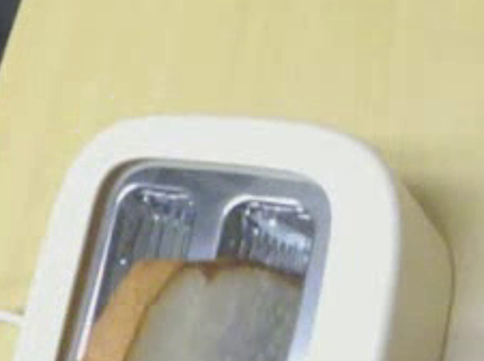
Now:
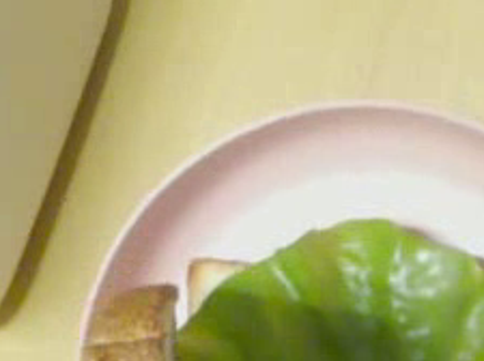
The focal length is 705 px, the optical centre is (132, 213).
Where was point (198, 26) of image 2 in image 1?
out of view
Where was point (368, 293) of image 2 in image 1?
out of view
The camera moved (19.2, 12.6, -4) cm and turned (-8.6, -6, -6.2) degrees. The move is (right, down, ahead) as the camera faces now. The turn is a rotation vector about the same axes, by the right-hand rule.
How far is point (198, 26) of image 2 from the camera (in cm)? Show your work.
In image 1: out of view, so can't triangulate
Estimated depth ~ 31.7 cm
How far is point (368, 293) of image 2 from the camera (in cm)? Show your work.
In image 1: out of view, so can't triangulate
Estimated depth ~ 21.8 cm
